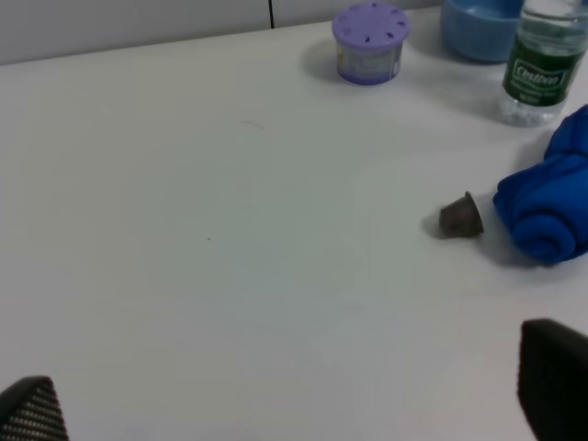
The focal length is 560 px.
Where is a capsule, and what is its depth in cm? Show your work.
Location: (461, 217)
Opposite edges: (439, 228), (478, 211)
Size in pixels = √((478 − 439)² + (228 − 211)²) = 43 px
True size ≈ 3.3 cm
Depth = focal length × true size ÷ size in pixels = 560 × 3.3 ÷ 43 = 43.0 cm
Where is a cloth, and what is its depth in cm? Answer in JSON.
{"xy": [547, 207], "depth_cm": 40.4}
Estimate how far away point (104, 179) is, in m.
0.509
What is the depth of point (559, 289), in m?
0.414
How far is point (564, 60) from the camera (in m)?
0.467
